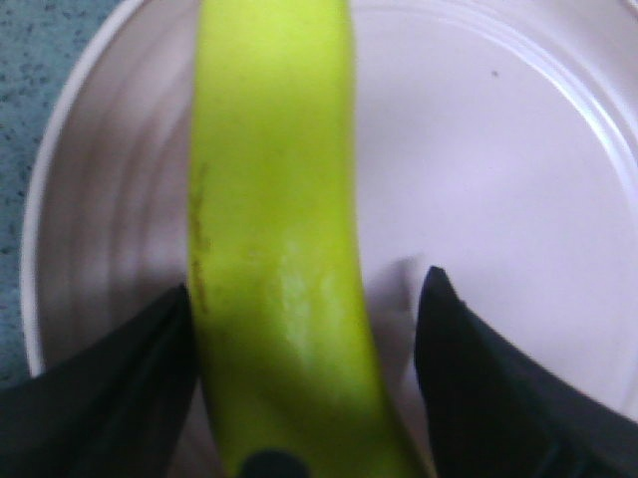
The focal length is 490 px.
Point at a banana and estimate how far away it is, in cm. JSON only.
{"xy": [293, 383], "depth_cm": 9.9}
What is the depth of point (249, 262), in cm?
10.2
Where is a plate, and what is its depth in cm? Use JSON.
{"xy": [496, 105], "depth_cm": 15.2}
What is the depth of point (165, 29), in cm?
11.8
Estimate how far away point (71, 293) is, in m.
0.111
